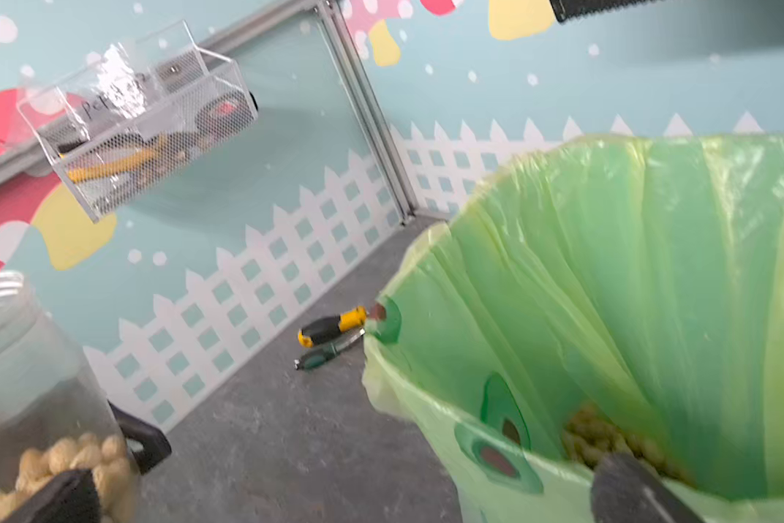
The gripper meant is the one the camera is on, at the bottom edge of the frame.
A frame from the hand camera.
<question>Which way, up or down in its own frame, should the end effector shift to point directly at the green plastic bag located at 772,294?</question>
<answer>Down.</answer>
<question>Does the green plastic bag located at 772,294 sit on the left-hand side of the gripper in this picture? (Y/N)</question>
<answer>N.</answer>
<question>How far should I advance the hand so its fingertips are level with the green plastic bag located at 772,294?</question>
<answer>14.7 centimeters.</answer>
